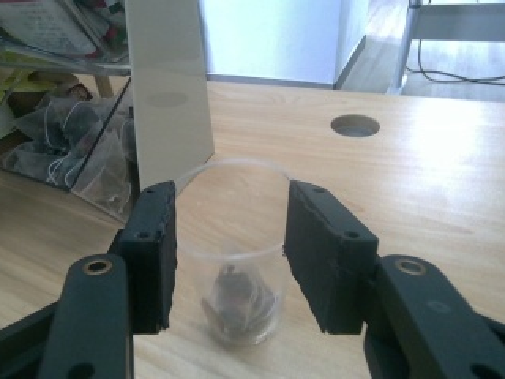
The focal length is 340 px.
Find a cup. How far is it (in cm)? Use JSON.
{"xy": [228, 261], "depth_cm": 14.2}
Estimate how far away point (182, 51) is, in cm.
27.5
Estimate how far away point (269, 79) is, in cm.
191.4
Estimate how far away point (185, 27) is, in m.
0.273
